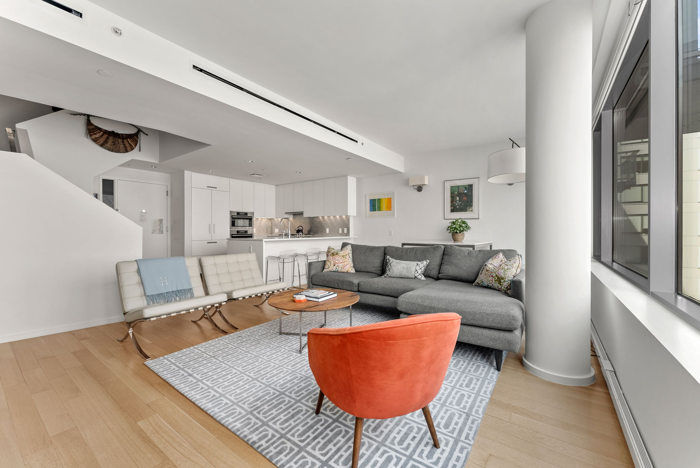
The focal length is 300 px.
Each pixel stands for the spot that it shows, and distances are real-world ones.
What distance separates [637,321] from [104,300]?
509 centimetres

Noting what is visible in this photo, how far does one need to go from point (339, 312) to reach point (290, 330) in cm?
88

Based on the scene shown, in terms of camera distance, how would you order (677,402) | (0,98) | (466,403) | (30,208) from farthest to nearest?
(0,98) → (30,208) → (466,403) → (677,402)

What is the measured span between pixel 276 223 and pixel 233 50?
6.14 metres

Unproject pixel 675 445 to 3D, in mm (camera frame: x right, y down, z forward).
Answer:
(1175, 762, 1071)

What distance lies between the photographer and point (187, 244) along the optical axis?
6.40 m

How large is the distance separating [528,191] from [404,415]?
6.37 feet

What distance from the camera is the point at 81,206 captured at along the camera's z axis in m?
3.63

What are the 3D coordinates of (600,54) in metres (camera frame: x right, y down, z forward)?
(2.34, -1.68, 2.78)

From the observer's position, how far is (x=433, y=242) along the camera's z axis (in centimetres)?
578

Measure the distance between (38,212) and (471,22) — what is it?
4.85 meters

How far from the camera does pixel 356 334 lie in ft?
4.12

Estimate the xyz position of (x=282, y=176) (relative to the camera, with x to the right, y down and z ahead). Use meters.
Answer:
(-1.62, -1.39, 7.15)

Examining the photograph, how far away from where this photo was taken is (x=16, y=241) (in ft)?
10.5

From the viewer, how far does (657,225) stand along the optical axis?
1768 mm

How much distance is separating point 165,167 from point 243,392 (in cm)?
572

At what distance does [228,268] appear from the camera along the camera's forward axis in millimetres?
4066

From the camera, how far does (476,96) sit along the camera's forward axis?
3842mm

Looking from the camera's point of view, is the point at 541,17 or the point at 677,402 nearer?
the point at 677,402

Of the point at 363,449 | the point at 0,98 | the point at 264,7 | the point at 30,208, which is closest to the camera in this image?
the point at 363,449

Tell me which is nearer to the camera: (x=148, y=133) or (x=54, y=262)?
(x=54, y=262)

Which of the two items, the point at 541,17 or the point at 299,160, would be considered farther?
the point at 299,160

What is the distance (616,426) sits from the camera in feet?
5.68
